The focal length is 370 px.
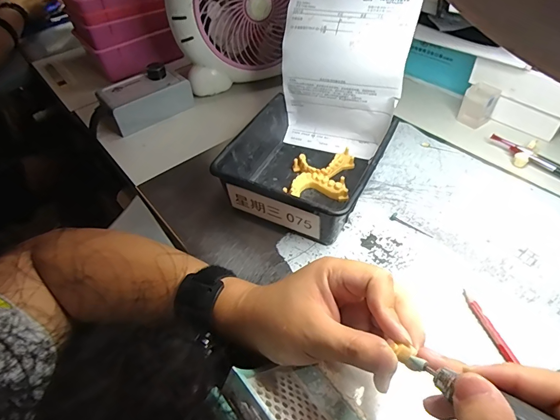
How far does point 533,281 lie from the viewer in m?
0.36

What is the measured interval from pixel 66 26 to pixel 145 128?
0.53m

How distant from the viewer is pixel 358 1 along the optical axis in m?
0.41

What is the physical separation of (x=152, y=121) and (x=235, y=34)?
0.19 metres

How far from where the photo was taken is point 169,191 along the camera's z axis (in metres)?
0.47

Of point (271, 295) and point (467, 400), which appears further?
point (271, 295)

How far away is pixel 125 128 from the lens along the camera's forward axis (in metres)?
0.55

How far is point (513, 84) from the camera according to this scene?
0.50m

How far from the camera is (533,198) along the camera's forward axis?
1.434 ft

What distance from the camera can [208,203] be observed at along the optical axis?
0.44m

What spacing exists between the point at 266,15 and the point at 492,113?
1.196 feet

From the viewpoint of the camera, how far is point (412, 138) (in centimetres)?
52.8

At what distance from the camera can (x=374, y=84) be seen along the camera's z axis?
0.43 metres

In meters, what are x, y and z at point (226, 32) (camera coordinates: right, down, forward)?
(-0.086, -0.282, 0.578)

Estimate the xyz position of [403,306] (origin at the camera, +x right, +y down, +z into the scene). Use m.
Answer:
(0.083, 0.066, 0.253)

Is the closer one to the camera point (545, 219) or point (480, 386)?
point (480, 386)

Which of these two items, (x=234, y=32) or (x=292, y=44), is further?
(x=234, y=32)

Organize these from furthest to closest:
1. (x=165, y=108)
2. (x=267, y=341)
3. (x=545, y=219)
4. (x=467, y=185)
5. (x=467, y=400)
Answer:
(x=165, y=108)
(x=467, y=185)
(x=545, y=219)
(x=267, y=341)
(x=467, y=400)

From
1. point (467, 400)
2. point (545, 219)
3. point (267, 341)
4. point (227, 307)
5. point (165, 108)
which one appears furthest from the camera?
point (165, 108)

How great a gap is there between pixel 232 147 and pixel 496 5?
31.2 centimetres

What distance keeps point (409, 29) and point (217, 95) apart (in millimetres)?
342

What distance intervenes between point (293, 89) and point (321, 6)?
3.92 inches

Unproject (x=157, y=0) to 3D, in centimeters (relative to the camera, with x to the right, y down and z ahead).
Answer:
(-22.6, -38.4, 66.4)
